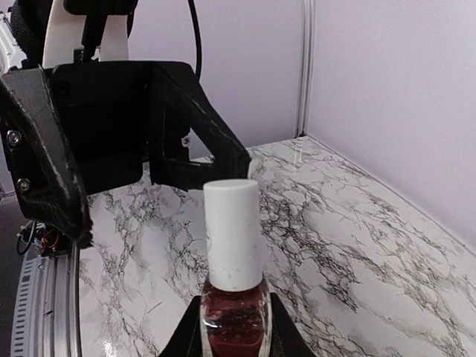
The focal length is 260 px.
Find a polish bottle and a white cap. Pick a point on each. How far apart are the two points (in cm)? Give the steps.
Polish bottle: at (235, 309), depth ~ 6.4 cm
White cap: at (232, 200), depth ~ 6.5 cm
Gap in the image plane ~ 3.0 cm
Depth gap = 6.5 - 6.4 = 0.1 cm
Straight-line distance = sqrt(gap in the image plane**2 + depth gap**2) = sqrt(3.0**2 + 0.1**2) = 3.0 cm
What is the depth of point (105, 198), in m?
0.56
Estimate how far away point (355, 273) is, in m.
0.37
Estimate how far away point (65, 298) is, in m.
0.32
